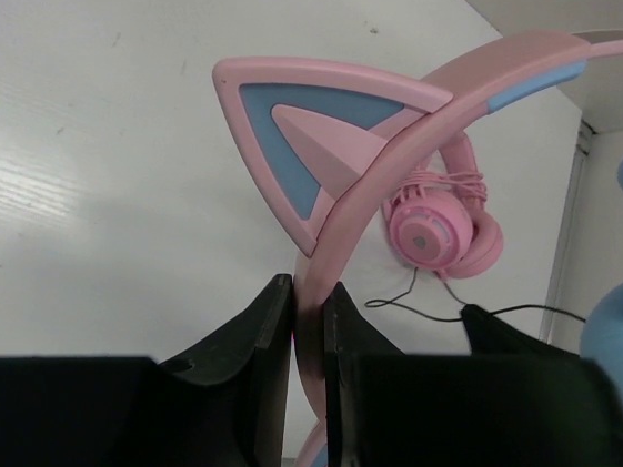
**What's the distance between the spot at (620, 63) and the thin pink headband seen at (414, 134)?
a. 81 centimeters
b. 38 centimeters
c. 18 centimeters**
a

**between the spot at (2, 184) and the thin pink headband seen at (414, 134) which is further from camera
a. the thin pink headband seen at (414, 134)
b. the spot at (2, 184)**
b

**Work out whether the spot at (265, 463) or the spot at (620, 63) is the more distant one.
a. the spot at (620, 63)
b. the spot at (265, 463)**
a

**Depth of the spot at (320, 130) from the viewer?
a. 10 centimeters
b. 7 centimeters**
a

**Tell me how far into the scene the spot at (186, 85) sits, measured from the camera.
a. 45 centimeters
b. 21 centimeters**
a

**Camera distance of the spot at (559, 415)? No need to be exact.**
3 centimeters

**Quick one: depth of the spot at (333, 180)?
a. 11 centimeters
b. 5 centimeters**
a

